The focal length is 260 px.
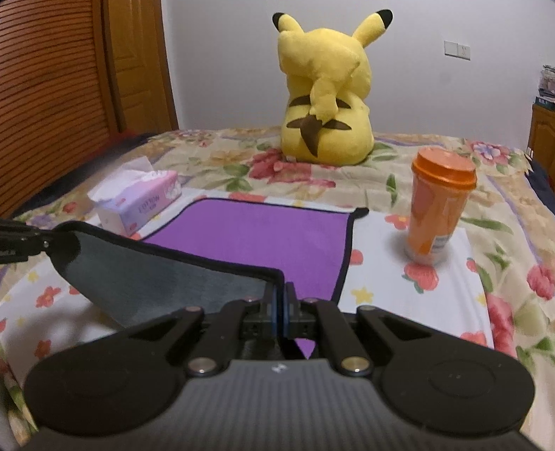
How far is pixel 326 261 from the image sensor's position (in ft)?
1.032

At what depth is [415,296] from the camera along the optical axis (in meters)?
0.258

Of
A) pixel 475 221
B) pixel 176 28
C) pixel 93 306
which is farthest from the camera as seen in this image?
pixel 176 28

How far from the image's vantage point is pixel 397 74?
3.981 feet

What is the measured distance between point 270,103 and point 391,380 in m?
1.752

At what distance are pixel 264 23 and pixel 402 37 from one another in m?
0.838

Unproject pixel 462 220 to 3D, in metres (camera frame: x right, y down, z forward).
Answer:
(0.335, -0.011, 0.389)

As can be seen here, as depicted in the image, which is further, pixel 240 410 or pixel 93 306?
pixel 93 306

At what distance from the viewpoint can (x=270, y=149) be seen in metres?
0.765

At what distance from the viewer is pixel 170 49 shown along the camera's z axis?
1.529 m

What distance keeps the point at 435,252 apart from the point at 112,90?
3.645ft

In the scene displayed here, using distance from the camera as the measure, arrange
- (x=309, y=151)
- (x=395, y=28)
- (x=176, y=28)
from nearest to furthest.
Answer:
(x=309, y=151)
(x=395, y=28)
(x=176, y=28)

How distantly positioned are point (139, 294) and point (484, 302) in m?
0.359

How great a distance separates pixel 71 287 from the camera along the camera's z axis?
0.294 metres

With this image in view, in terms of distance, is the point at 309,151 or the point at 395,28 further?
the point at 395,28

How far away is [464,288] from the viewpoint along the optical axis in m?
0.253

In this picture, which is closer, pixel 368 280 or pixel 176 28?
pixel 368 280

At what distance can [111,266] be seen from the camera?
178mm

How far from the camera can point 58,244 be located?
0.591 ft

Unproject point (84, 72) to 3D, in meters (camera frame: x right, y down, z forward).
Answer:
(-0.701, -0.552, 0.624)

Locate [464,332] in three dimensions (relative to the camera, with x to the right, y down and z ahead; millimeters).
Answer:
(195, 111, 205)

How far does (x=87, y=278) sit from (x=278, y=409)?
225 millimetres

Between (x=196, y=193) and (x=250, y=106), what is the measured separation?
1349mm
